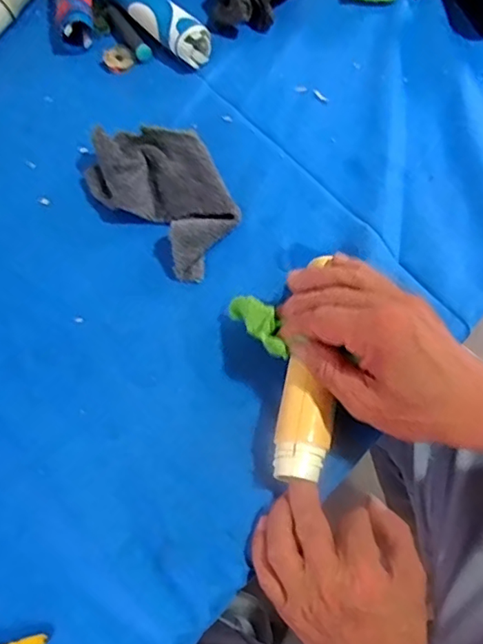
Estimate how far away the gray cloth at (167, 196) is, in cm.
41.5
